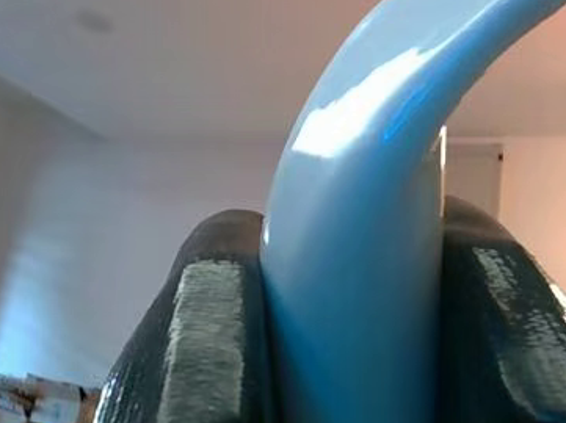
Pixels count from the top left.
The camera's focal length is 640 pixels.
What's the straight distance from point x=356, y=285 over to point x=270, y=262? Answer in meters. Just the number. 0.010
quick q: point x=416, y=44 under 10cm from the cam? yes
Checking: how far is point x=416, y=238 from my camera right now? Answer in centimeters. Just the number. 6.8
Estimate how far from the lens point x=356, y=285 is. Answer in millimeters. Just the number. 67
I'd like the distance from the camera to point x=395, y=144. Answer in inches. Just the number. 2.6
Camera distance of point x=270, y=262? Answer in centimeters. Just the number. 7.1
